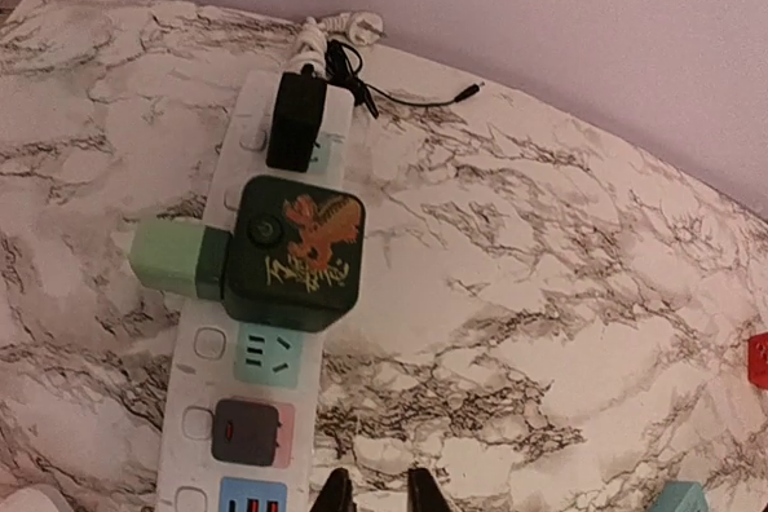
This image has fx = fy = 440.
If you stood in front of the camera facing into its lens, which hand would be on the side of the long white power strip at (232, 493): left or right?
right
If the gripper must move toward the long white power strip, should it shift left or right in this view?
left
